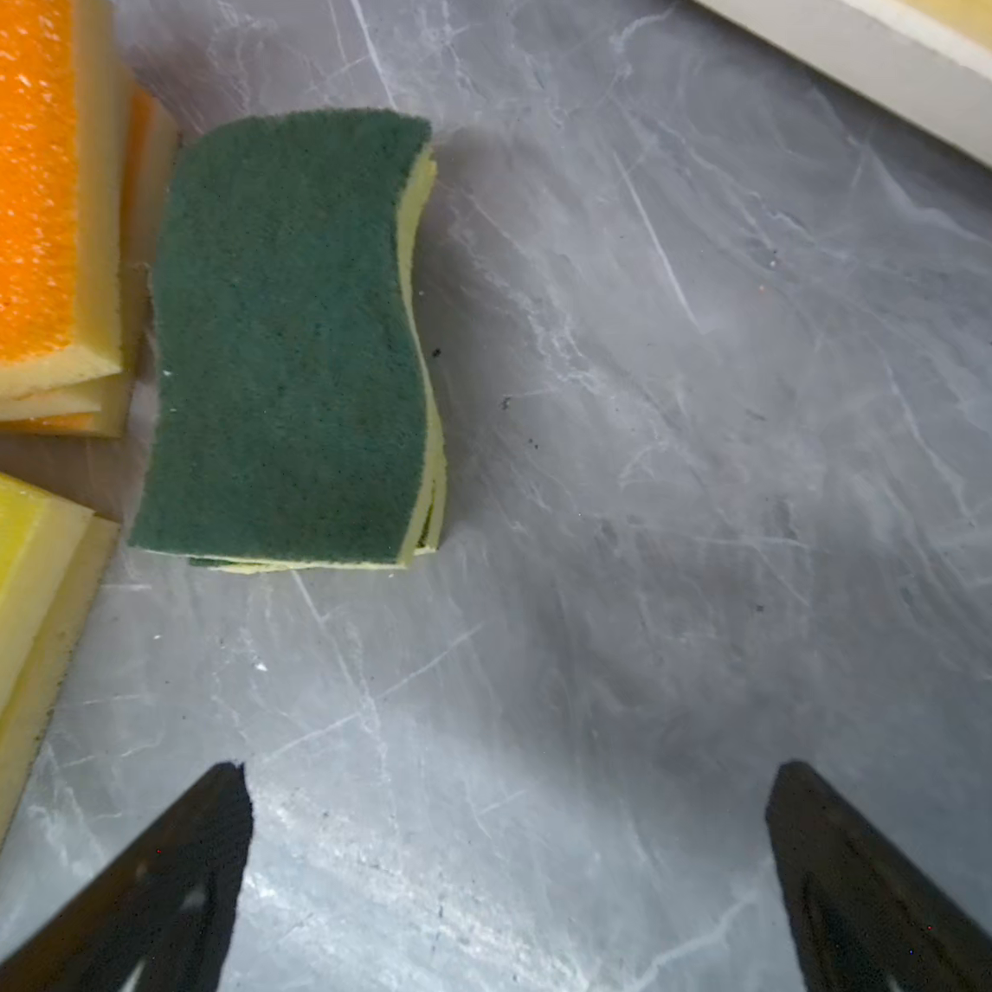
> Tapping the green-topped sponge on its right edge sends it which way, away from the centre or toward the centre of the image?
away from the centre
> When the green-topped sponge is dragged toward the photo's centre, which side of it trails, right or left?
left
